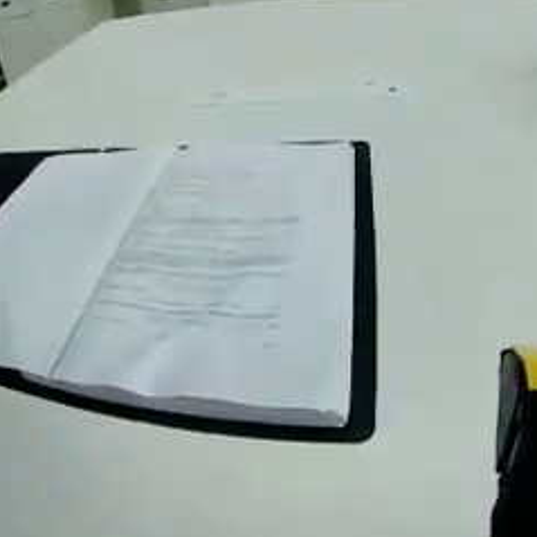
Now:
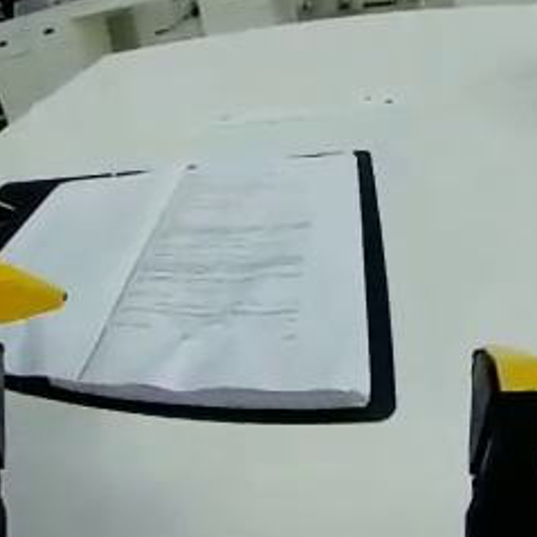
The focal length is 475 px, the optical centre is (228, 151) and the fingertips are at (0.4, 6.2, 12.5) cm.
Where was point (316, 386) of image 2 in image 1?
[291, 403]
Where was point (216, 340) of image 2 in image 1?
[192, 343]
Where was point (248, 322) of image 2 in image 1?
[226, 325]
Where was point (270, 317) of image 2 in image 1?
[250, 322]
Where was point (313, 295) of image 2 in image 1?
[297, 299]
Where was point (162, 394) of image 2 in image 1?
[135, 398]
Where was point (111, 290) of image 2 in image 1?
[88, 280]
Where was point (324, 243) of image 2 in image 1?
[313, 242]
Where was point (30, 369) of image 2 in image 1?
[2, 360]
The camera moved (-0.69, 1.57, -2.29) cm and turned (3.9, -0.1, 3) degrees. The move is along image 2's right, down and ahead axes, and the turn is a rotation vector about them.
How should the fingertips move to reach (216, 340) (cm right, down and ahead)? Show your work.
In image 1: (192, 343)
Lens distortion: large, but it has little effect on this depth
With the camera's turn undone = (192, 343) rotated by (-3.9, 0.1, -3) degrees = (203, 383)
Disparity in y = 383 - 340 = 43 px
Pixels from centre = 383 - 151 = 232 px
Depth = (focal length · move down - pixels from centre · move ahead) / disparity = (475 · 1.57 - 232 · (-2.29)) / 43 = (745.75 - (-531.28)) / 43 = 1277.03 / 43 = 29.7 cm
Right of the camera ≈ -0.8 cm
Down from the camera ≈ 12.6 cm
Offset = (right, down, depth) - fingertips = (-0.8, 12.6, 29.7) - (0.4, 6.2, 12.5) = (-1.2, 6.4, 17.2) cm
Between the fingers? no
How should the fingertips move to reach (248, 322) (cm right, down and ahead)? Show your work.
In image 1: (226, 325)
Lens distortion: small
With the camera's turn undone = (226, 325) rotated by (-3.9, 0.1, -3) degrees = (237, 362)
Disparity in y = 362 - 322 = 40 px
Pixels from centre = 362 - 151 = 211 px
Depth = (focal length · move down - pixels from centre · move ahead) / disparity = (475 · 1.57 - 211 · (-2.29)) / 40 = (745.75 - (-483.19)) / 40 = 1228.94 / 40 = 30.7 cm
Right of the camera ≈ 1.4 cm
Down from the camera ≈ 11.6 cm
Offset = (right, down, depth) - fingertips = (1.4, 11.6, 30.7) - (0.4, 6.2, 12.5) = (1.0, 5.4, 18.2) cm
Between the fingers? no
